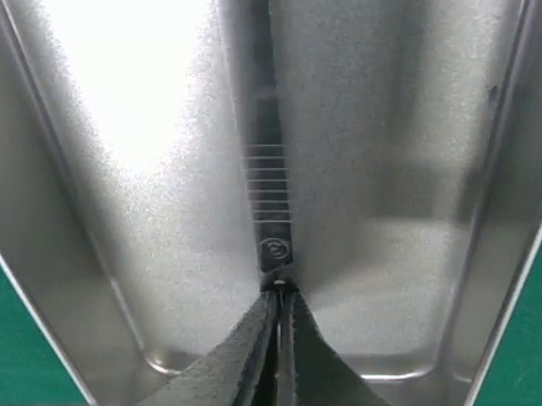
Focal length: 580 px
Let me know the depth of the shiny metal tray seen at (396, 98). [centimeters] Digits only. 10.4
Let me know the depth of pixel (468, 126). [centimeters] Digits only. 10.6
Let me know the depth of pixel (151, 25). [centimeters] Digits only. 9.8
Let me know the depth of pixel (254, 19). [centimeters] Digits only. 9.6
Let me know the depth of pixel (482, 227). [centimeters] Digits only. 12.2
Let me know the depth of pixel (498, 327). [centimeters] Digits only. 10.2
